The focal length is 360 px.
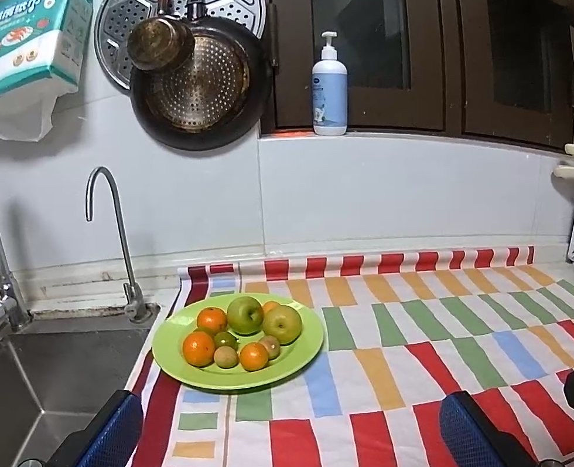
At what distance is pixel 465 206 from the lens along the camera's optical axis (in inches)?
25.64

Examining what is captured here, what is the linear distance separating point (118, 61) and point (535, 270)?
34.92 inches

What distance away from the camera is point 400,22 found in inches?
24.13

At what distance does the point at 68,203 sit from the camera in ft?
1.94

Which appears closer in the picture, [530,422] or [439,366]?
[530,422]

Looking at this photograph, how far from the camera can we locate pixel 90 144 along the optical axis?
0.56 metres

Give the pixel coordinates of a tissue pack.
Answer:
[23,39]

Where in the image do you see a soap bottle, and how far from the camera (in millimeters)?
(329, 89), 579 millimeters

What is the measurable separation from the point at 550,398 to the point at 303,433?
0.956 ft

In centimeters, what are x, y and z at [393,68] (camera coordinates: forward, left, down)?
(64.2, -20.5, -33.4)

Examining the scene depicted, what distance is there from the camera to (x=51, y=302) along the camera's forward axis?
0.60m

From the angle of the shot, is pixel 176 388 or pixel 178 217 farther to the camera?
pixel 178 217

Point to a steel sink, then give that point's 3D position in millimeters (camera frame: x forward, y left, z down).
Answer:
[20,379], at (524, 532, 262)

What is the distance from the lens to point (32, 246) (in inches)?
23.80

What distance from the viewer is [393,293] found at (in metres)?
0.57

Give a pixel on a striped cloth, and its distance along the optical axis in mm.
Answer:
(413, 379), 366 mm

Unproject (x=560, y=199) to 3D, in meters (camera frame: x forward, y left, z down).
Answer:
(0.661, -0.629, -0.107)

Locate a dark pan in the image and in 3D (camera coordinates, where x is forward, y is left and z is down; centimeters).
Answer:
(202, 92), at (51.7, 12.8, -22.1)

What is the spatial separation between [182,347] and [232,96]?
1.213ft

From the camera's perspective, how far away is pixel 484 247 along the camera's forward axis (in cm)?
66.2

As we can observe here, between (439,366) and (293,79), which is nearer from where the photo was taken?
(439,366)

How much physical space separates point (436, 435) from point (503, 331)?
0.785ft
